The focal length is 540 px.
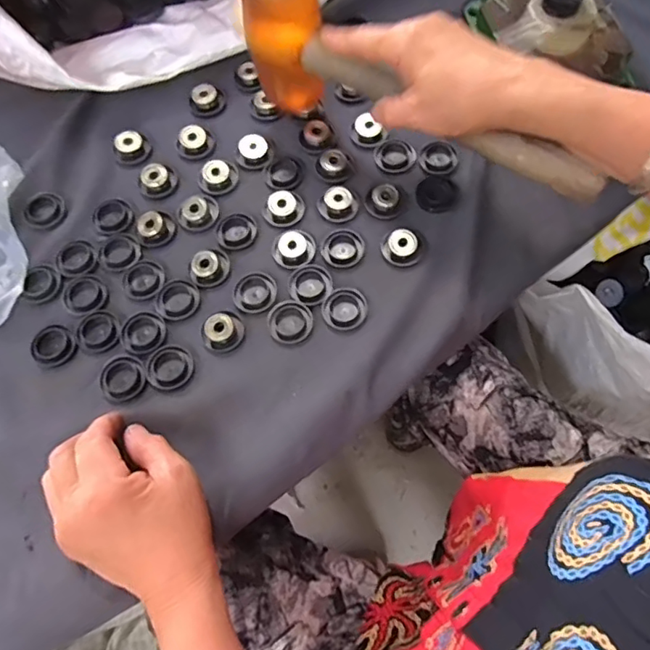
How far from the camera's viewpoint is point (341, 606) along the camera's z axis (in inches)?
17.71

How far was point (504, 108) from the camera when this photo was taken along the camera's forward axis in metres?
0.324

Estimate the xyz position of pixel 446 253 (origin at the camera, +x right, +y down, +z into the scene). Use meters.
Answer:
(0.096, -0.056, 0.419)

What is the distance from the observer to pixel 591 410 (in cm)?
56.0

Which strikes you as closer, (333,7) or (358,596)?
(358,596)

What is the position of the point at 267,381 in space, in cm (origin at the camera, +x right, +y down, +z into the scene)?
(-4.2, 4.2, 40.8)

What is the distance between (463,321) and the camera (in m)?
0.401

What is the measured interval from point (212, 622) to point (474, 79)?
0.363 m

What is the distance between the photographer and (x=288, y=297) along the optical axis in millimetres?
426

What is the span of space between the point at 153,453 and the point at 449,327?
223 millimetres

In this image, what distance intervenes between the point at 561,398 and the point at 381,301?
28.2 centimetres

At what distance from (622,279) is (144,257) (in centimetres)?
53.5

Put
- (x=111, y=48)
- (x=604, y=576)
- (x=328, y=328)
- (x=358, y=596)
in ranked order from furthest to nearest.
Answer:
(x=111, y=48) > (x=358, y=596) > (x=328, y=328) > (x=604, y=576)

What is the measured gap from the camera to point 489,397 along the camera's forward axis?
1.478 feet

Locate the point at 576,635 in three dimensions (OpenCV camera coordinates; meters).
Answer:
(0.112, 0.138, 0.233)

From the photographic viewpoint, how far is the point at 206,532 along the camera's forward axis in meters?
0.350

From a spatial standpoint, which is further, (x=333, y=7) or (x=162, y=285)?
(x=333, y=7)

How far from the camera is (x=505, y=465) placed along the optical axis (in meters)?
0.460

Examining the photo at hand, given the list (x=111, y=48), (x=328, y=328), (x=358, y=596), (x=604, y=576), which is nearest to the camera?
(x=604, y=576)

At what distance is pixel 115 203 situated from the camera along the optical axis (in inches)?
18.38

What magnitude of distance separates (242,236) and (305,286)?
7.1 cm

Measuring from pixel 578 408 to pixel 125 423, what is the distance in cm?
44.7

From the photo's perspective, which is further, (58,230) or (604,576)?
(58,230)
